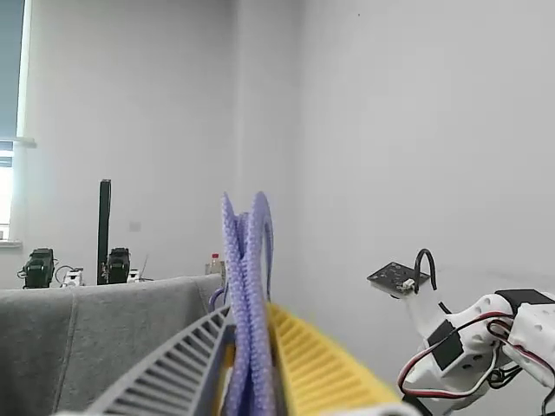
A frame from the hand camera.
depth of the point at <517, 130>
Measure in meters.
About 0.881 meters.
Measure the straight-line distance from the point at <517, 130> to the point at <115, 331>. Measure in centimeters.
About 90.1 centimeters.
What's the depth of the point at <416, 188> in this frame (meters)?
About 1.201 meters.
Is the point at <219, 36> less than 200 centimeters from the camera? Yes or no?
No.
